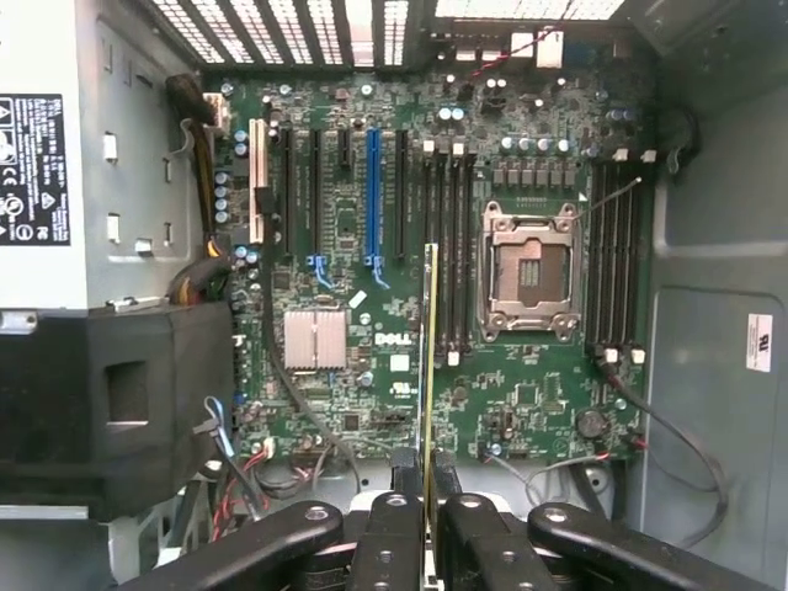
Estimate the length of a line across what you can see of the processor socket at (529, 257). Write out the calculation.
Physical size ≈ 8.4 cm
Endpoints: (528, 330), (530, 215)
Size in pixels = sqrt((530 - 528)^2 + (330 - 215)^2) = 115 px
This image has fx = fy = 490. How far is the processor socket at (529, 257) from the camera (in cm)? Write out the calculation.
Distance = focal length * physical size / size in pixels = 490 * 8.4 / 115 = 35.8 cm
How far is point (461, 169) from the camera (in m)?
0.35
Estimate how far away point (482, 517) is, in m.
0.10
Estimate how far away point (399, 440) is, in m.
0.37
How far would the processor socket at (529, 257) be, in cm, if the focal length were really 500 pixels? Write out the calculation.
Distance = focal length * physical size / size in pixels = 500 * 8.4 / 115 = 36.5 cm
